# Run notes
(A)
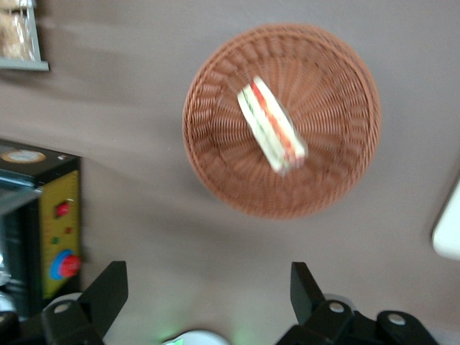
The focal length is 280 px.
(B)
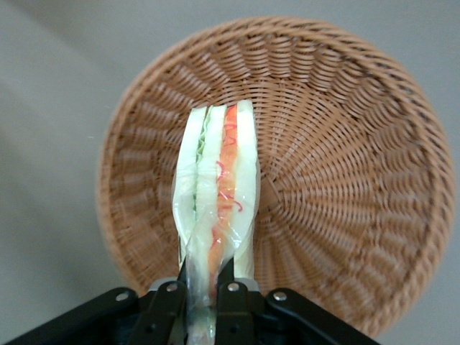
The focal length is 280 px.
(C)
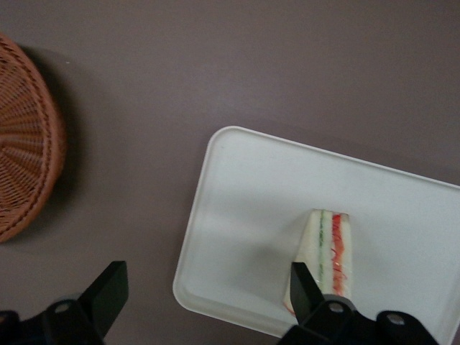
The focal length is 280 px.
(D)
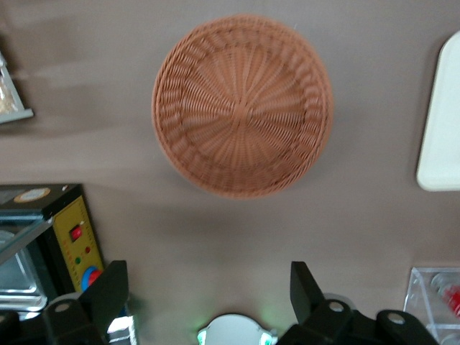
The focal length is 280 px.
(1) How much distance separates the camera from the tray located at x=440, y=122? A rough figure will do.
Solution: In camera coordinates, the tray located at x=440, y=122 has a depth of 475 mm.
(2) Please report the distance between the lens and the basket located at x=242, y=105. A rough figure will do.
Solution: Measured from the camera, the basket located at x=242, y=105 is 487 mm away.
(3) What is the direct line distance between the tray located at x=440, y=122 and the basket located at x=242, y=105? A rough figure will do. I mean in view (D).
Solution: The distance of the tray located at x=440, y=122 from the basket located at x=242, y=105 is about 340 mm.
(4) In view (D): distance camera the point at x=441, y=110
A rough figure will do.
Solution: Measured from the camera, the point at x=441, y=110 is 468 mm away.
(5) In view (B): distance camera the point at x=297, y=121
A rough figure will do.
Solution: The z-distance from the camera to the point at x=297, y=121 is 261 mm.
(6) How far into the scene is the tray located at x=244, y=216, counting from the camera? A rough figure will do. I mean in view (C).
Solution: Seen from the camera, the tray located at x=244, y=216 lies at a depth of 380 mm.
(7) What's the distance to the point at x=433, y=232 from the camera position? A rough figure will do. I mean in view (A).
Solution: The distance between the lens and the point at x=433, y=232 is 498 mm.
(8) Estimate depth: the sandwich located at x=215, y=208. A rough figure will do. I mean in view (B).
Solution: The estimated depth of the sandwich located at x=215, y=208 from the camera is 150 mm.
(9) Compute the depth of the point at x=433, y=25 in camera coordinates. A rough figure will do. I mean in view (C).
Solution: From the lens, the point at x=433, y=25 is about 333 mm away.
